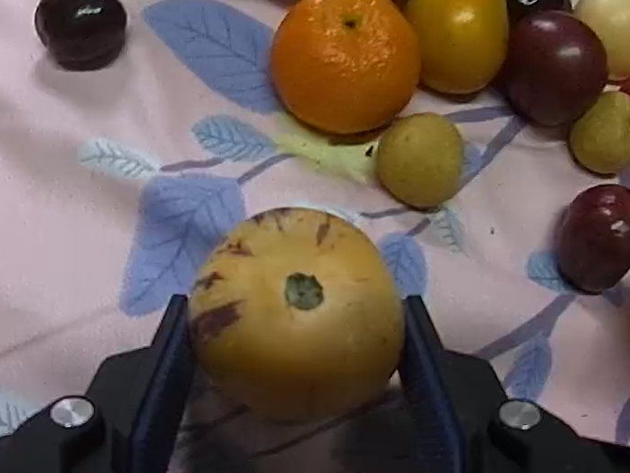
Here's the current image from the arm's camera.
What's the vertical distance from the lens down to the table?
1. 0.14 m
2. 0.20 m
1
